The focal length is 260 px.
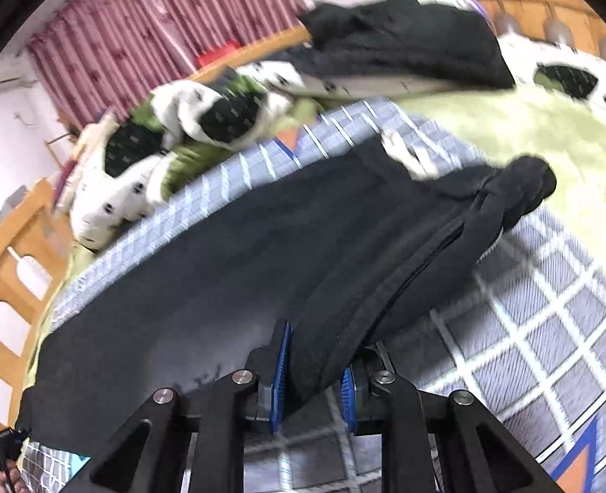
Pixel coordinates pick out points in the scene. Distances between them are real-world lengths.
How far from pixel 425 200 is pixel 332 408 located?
0.552 ft

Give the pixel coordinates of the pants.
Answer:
[223, 278]

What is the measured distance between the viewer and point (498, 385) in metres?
0.10

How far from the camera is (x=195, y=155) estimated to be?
0.53m

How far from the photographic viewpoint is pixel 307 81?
0.50m

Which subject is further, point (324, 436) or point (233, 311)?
point (233, 311)

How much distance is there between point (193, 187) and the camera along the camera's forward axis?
483 millimetres

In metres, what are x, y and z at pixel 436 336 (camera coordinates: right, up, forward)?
(0.086, -0.057, 0.145)

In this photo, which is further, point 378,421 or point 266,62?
point 266,62

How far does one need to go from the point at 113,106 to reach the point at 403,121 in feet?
7.91

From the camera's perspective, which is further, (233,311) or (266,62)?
(266,62)

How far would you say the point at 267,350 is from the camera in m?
0.10

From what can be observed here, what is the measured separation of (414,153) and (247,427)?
0.26 meters

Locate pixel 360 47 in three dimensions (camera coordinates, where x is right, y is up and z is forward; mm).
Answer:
(124, 452, 452)

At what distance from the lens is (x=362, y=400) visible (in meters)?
0.07

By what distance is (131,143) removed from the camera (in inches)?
18.06

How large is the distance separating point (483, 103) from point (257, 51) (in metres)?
0.76

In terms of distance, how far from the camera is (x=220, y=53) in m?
1.55

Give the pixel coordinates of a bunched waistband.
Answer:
(515,188)
